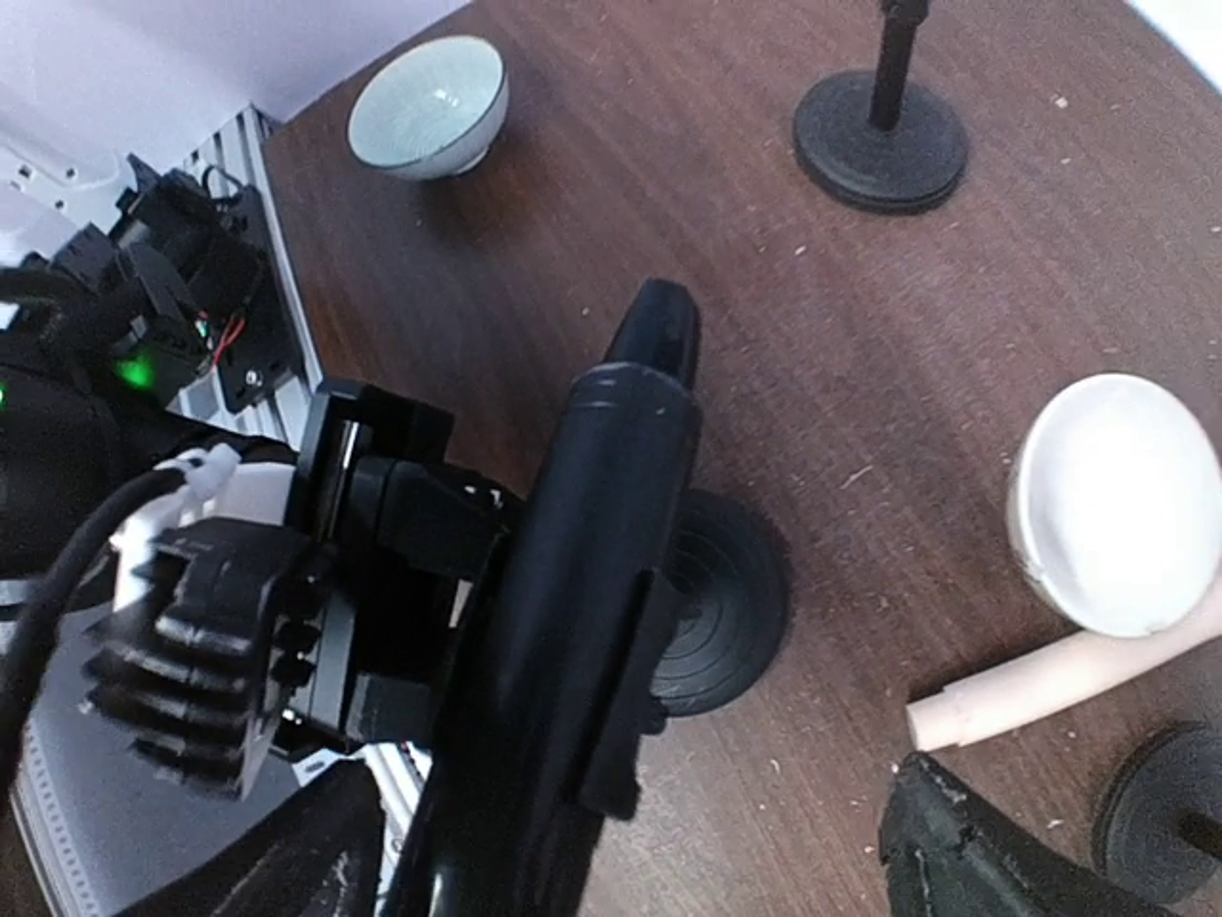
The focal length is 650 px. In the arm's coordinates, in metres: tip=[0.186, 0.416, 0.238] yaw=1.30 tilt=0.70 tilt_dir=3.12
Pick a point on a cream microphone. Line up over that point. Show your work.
Cream microphone: pixel (1060, 681)
Where the gripper would land: (642, 786)
Gap right in the picture: about 0.164 m
Gap up in the picture: about -0.014 m, ignoring height (the point only appears above the landing spot because of the viewpoint)
Picture right, in the arm's axes = (cos(yaw), sin(yaw)) = (cos(1.30), sin(1.30)) = (0.267, 0.964)
Picture up, in the arm's axes = (-sin(yaw), cos(yaw)) = (-0.964, 0.267)
Move = gap right * picture right + gap up * picture up = 0.164 * (0.267, 0.964) + (-0.014) * (-0.964, 0.267) = (0.057, 0.154) m
New position = tip + move = (0.186, 0.416) + (0.057, 0.154) = (0.243, 0.570) m
Distance to move = sqrt(0.057^2 + 0.154^2) = 0.164 m
Lined up before moving (within 0.02 m)? 0.164 >= 0.02, so no
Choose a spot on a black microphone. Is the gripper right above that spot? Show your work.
Black microphone: pixel (594, 554)
Where the gripper would land: (642, 786)
Gap right in the picture: about -0.008 m
Gap up in the picture: about 0.041 m
Picture right, in the arm's axes = (cos(yaw), sin(yaw)) = (cos(1.30), sin(1.30)) = (0.267, 0.964)
Picture up, in the arm's axes = (-sin(yaw), cos(yaw)) = (-0.964, 0.267)
Move = gap right * picture right + gap up * picture up = -0.008 * (0.267, 0.964) + 0.041 * (-0.964, 0.267) = (-0.042, 0.003) m
New position = tip + move = (0.186, 0.416) + (-0.042, 0.003) = (0.144, 0.419) m
Distance to move = sqrt((-0.042)^2 + 0.003^2) = 0.042 m
Lined up (within 0.02 m)? 0.042 >= 0.02, so no
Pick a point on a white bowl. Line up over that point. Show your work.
White bowl: pixel (1117, 501)
Where the gripper would land: (642, 786)
Gap right in the picture: about 0.211 m
Gap up in the picture: about 0.070 m
Picture right, in the arm's axes = (cos(yaw), sin(yaw)) = (cos(1.30), sin(1.30)) = (0.267, 0.964)
Picture up, in the arm's axes = (-sin(yaw), cos(yaw)) = (-0.964, 0.267)
Move = gap right * picture right + gap up * picture up = 0.211 * (0.267, 0.964) + 0.070 * (-0.964, 0.267) = (-0.011, 0.222) m
New position = tip + move = (0.186, 0.416) + (-0.011, 0.222) = (0.175, 0.638) m
Distance to move = sqrt((-0.011)^2 + 0.222^2) = 0.222 m
Lined up before moving (within 0.02 m)? 0.222 >= 0.02, so no
